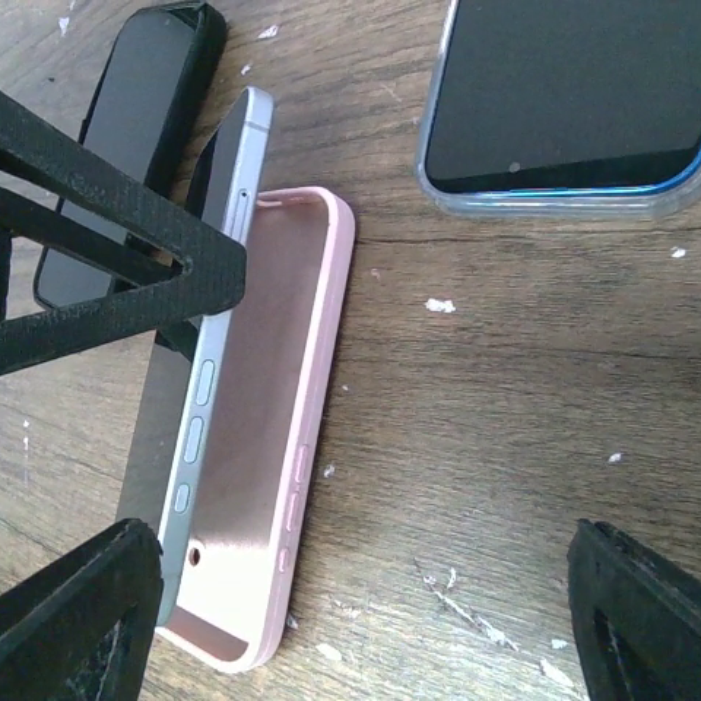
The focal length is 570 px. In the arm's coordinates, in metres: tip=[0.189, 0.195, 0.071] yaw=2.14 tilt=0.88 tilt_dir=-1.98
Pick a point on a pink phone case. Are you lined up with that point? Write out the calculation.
Pink phone case: at (230, 617)
Going straight down, the gripper lands at: (498, 538)
Offset right in the image ≈ -0.092 m
Offset up in the image ≈ -0.028 m
Image right, in the arm's axes = (cos(yaw), sin(yaw)) = (cos(2.14), sin(2.14)) = (-0.539, 0.842)
Image up, in the arm's axes = (-sin(yaw), cos(yaw)) = (-0.842, -0.539)
Move = offset right × image right + offset up × image up = -0.092 × (-0.539, 0.842) + (-0.028) × (-0.842, -0.539) = (0.073, -0.062) m
Goal = tip + move = (0.189, 0.195) + (0.073, -0.062) = (0.262, 0.133) m
Length of the move = √(0.073² + (-0.062)²) = 0.096 m
Lined up (within 0.02 m)? 0.096 ≥ 0.02, so no
